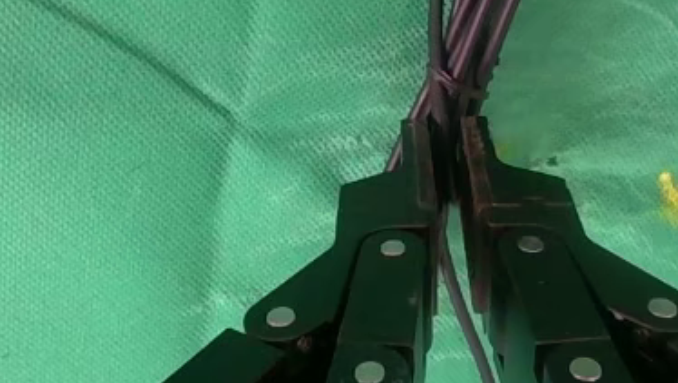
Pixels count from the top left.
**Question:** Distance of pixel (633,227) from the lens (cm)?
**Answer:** 20.0 centimeters, roughly.

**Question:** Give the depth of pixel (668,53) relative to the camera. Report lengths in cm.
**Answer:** Looks like 18.3 centimeters.

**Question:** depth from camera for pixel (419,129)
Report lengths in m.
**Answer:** The depth is 0.158 meters.

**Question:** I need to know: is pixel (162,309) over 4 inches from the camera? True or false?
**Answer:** True.

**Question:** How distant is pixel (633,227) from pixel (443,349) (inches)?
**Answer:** It's about 2.3 inches.

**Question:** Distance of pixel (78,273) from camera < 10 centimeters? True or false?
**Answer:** False.

